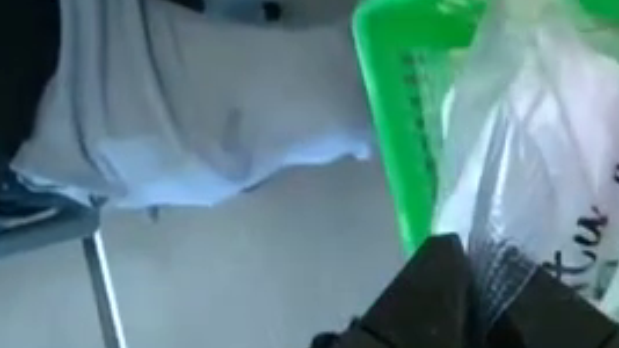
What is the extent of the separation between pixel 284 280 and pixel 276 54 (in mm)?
816

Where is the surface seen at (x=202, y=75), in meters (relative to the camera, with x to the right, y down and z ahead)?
(-0.099, -0.095, 0.728)

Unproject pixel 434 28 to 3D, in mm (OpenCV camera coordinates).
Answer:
(41, -47, 237)

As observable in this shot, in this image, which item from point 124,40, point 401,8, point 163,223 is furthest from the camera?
point 163,223

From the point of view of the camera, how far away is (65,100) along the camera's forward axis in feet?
2.476

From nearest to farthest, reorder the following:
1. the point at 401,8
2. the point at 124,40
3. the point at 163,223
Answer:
1. the point at 401,8
2. the point at 124,40
3. the point at 163,223

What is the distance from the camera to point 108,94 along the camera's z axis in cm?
75.1

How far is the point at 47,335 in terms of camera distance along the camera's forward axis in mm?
1949

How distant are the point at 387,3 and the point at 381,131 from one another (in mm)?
39

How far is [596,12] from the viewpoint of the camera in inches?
9.04

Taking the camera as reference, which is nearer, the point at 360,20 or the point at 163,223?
the point at 360,20

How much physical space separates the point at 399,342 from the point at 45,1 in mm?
747

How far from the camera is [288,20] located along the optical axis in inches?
52.59

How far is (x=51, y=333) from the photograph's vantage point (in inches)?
76.16

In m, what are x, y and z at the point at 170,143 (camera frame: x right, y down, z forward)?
(-0.128, -0.031, 0.728)

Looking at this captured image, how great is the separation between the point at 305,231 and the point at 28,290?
2.967 ft

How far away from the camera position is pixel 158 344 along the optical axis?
1743 mm

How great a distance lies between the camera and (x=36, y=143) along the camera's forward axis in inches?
30.77

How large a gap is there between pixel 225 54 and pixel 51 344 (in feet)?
4.685

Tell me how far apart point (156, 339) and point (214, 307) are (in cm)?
22.1

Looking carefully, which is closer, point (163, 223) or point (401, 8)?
point (401, 8)

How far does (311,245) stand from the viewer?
140.4cm
